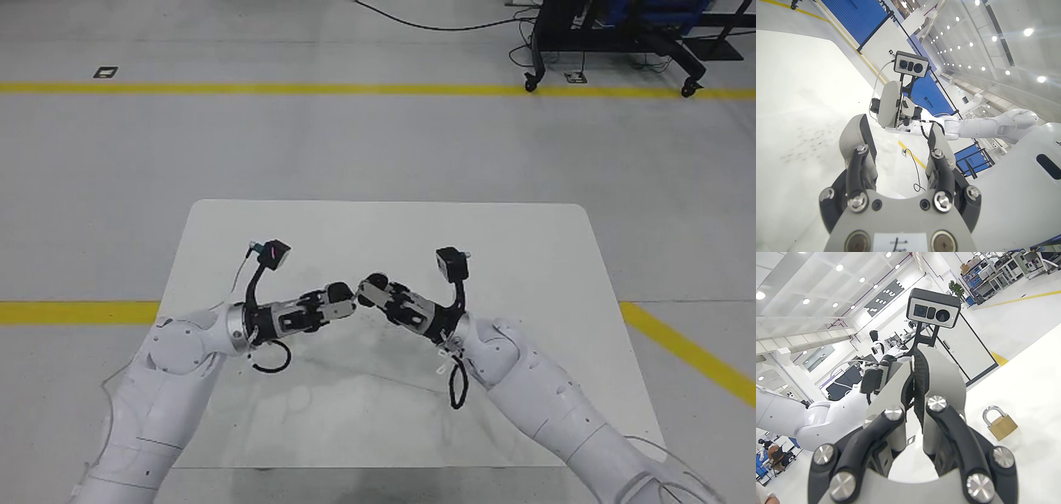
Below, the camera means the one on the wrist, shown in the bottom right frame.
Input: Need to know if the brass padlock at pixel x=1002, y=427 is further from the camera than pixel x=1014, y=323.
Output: Nope.
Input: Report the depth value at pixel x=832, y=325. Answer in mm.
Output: Approximately 5890 millimetres.
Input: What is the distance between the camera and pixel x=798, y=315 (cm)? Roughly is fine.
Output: Approximately 478 centimetres.
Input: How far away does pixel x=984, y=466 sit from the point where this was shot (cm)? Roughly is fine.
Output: Approximately 7 centimetres.
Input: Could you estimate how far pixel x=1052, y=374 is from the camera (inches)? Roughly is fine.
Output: Approximately 15 inches.
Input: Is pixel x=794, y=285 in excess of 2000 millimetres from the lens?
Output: Yep.
